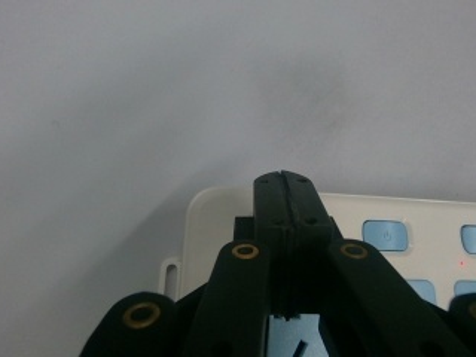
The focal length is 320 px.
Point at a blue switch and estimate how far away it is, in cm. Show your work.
Location: (384, 234)
Opposite edges: (385, 220), (385, 250)
Size in pixels = 250 - 220 = 30 px
Physical size: about 1.1 cm
Distance = focal length * physical size / size in pixels = 320 * 1.1 / 30 = 11.7 cm
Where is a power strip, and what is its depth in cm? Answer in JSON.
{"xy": [463, 249], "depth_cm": 12.8}
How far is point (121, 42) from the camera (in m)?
0.167
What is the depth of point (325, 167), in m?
0.162
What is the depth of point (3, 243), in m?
0.130
